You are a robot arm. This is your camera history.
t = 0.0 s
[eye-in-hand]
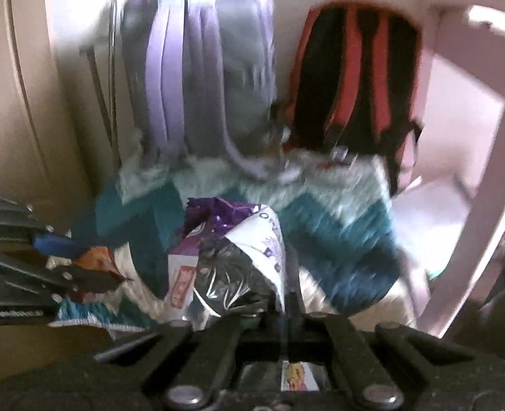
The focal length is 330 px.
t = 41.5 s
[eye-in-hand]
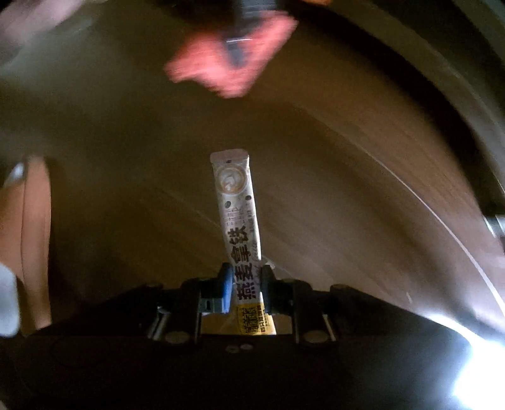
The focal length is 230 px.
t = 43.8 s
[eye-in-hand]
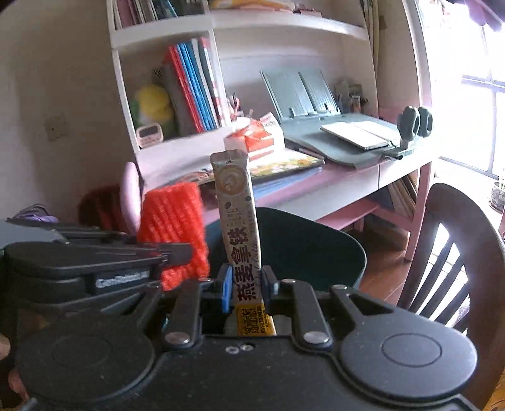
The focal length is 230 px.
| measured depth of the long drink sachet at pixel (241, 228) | 0.140 metres. |
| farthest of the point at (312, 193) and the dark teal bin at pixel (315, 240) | The point at (312, 193). |
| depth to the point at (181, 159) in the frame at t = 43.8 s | 0.637 metres. |
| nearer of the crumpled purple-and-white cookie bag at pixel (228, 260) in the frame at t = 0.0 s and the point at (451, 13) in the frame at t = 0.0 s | The crumpled purple-and-white cookie bag at pixel (228, 260) in the frame at t = 0.0 s. |
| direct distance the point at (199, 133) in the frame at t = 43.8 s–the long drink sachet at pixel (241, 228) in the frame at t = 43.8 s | 0.566 metres. |
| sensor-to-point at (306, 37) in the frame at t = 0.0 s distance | 0.615 metres. |
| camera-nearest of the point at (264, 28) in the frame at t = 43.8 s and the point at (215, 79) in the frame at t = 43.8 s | The point at (215, 79) in the frame at t = 43.8 s. |
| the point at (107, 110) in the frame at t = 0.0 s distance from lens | 0.795 metres. |
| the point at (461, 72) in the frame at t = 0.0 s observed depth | 0.434 metres. |
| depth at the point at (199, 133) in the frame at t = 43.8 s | 0.634 metres. |
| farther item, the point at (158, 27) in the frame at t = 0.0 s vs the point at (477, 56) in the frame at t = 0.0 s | The point at (158, 27) in the frame at t = 0.0 s. |
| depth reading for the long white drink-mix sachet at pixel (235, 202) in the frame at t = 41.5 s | 0.129 metres. |
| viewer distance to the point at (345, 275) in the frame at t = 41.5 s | 0.204 metres. |
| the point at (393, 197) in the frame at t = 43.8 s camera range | 1.089 metres. |
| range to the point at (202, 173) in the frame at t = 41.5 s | 0.210 metres. |
